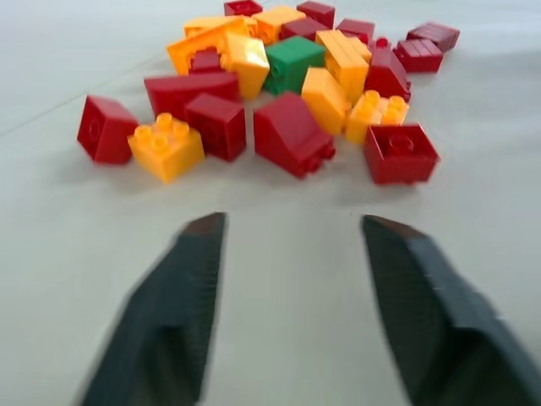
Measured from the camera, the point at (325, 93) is 7.7 inches away.
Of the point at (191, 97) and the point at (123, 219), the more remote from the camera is the point at (191, 97).
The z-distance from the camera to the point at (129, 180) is 7.2 inches.
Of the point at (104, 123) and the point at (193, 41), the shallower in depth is the point at (104, 123).
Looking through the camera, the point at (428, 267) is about 2.7 inches away.
